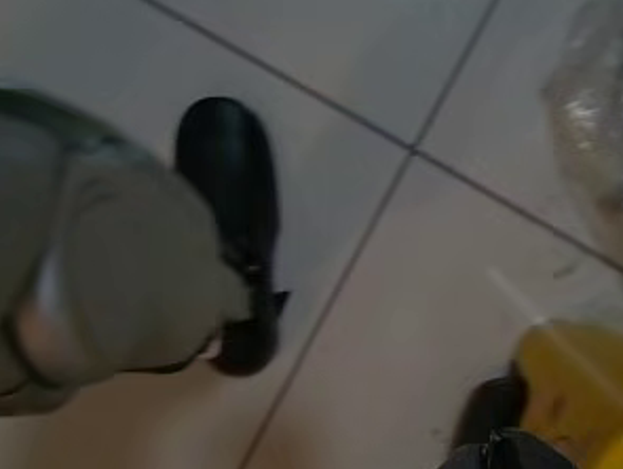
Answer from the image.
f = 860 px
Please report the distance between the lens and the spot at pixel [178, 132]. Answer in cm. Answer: Estimated at 62.3 cm.
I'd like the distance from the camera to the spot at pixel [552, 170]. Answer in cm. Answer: 62.5 cm from the camera.
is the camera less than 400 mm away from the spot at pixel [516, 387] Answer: no
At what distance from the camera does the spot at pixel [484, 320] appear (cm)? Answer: 64.6 cm, roughly.
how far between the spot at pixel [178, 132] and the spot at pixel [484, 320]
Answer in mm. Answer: It comes to 264 mm.
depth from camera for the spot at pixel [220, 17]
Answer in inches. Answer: It's 24.8 in away.
